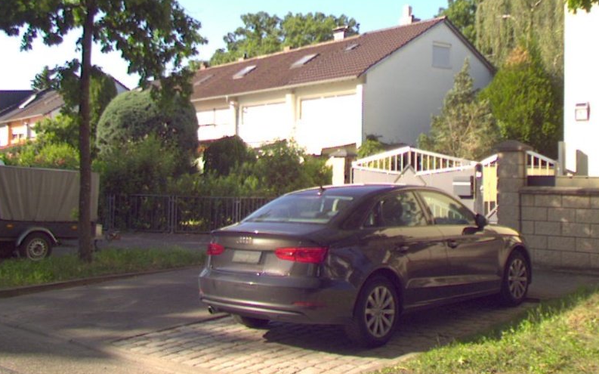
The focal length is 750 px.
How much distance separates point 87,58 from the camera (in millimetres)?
11243

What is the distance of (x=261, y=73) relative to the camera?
39646 mm

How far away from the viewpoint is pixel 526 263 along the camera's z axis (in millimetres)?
8738

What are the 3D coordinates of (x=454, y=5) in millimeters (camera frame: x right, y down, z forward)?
(11268, -12903, 54742)

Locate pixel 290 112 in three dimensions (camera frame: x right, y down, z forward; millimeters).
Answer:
(-423, -3355, 34679)

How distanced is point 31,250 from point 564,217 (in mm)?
8450

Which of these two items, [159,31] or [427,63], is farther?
[427,63]

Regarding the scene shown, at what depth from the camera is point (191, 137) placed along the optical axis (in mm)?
30021

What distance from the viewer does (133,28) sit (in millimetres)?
11529

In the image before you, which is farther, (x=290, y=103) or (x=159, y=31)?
(x=290, y=103)

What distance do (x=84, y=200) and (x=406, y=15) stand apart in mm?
26075

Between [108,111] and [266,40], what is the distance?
36.6 meters

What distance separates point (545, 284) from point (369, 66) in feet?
72.2

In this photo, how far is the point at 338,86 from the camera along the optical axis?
3219 centimetres

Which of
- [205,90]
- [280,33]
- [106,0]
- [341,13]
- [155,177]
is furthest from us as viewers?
[341,13]

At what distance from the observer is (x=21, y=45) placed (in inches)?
427

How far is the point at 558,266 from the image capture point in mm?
10816

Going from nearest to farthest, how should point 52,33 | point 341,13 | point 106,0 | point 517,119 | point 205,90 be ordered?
point 106,0
point 52,33
point 517,119
point 205,90
point 341,13

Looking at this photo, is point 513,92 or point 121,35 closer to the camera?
point 121,35

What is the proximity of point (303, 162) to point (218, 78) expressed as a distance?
81.6 ft

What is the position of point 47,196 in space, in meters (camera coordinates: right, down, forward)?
(-4.33, 0.14, 12.84)

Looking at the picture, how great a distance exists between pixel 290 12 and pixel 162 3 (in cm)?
6372

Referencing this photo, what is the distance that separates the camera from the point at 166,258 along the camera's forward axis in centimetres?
1200
